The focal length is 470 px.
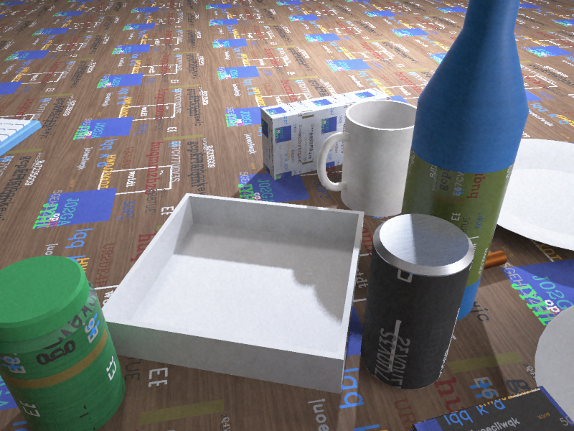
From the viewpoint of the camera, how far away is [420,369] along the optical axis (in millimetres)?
342

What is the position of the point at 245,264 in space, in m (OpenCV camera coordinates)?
(-0.042, 0.050, 0.480)

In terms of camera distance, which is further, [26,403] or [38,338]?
[26,403]

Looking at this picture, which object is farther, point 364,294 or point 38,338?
point 364,294

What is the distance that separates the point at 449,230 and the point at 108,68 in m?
0.93

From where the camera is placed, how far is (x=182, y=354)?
1.222 ft

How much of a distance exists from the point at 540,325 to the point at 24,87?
979 mm

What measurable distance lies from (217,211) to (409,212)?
227 millimetres

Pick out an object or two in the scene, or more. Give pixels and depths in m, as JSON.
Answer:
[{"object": "mug", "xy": [372, 156], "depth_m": 0.512}, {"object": "jar", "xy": [57, 346], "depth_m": 0.279}, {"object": "box", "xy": [306, 131], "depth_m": 0.606}, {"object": "can", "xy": [413, 298], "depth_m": 0.304}]

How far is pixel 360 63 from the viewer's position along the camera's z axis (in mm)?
1041

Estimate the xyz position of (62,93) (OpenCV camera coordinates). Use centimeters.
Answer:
(-43.1, -23.4, 90.8)

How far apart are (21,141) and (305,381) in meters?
0.61

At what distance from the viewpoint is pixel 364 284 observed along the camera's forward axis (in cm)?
45.7

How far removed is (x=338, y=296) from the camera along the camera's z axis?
0.44 meters

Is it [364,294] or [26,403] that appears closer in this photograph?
[26,403]

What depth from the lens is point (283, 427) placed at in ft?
1.10

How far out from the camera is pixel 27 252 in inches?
19.91

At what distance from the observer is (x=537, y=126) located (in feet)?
2.48
